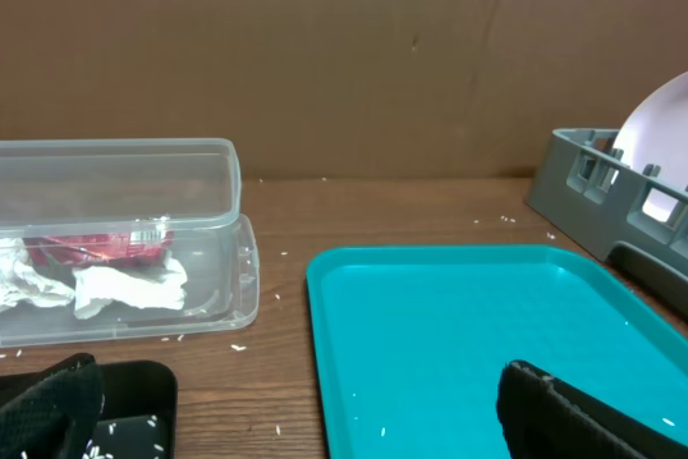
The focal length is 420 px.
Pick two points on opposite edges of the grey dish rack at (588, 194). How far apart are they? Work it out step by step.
Real size ~ 9.6 cm
Edge pixels: (610, 262), (663, 182)
Size in the image = sqrt((663 - 610)**2 + (262 - 182)**2) = 96 px
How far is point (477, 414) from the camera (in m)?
0.28
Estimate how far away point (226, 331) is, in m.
0.34
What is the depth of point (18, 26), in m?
0.49
